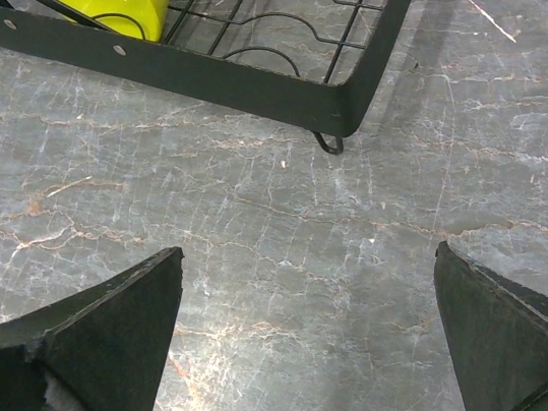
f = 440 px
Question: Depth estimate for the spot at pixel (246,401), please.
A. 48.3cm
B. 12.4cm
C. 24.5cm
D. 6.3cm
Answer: C

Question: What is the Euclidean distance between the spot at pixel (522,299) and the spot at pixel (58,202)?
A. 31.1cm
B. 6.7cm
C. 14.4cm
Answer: A

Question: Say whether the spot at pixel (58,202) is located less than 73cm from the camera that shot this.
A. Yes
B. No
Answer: A

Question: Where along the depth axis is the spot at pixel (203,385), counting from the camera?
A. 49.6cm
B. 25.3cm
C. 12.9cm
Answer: B

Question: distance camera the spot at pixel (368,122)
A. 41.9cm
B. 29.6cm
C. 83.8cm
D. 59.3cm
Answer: B

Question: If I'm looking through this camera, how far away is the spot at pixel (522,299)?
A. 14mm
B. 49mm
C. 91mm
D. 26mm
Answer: C

